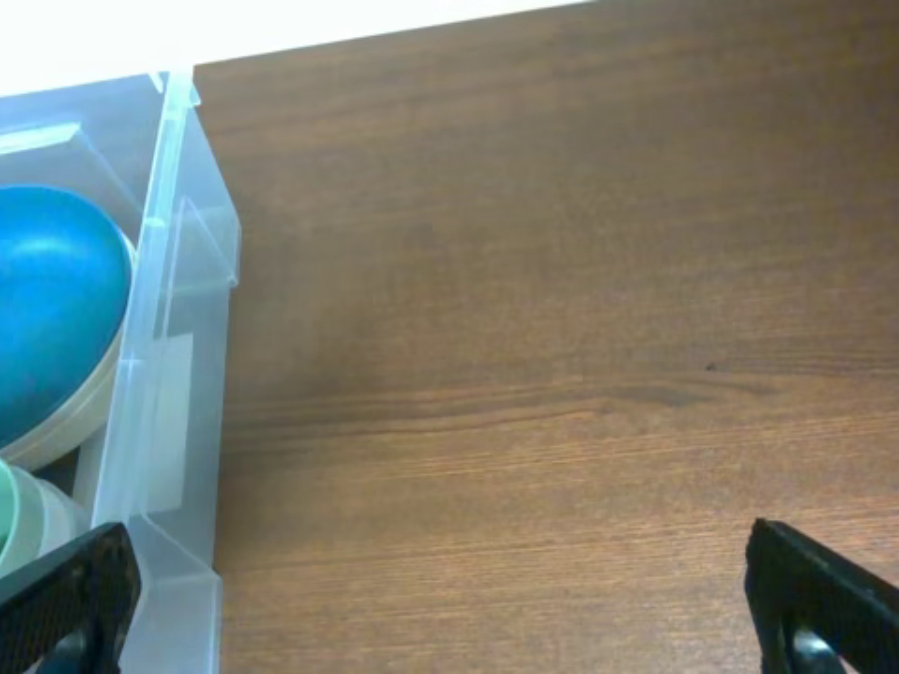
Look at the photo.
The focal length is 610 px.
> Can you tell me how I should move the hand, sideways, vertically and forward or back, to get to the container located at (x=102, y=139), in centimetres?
22.7 centimeters to the left; 2.2 centimeters up; 36.1 centimeters forward.
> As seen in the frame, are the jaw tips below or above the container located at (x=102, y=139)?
Below.
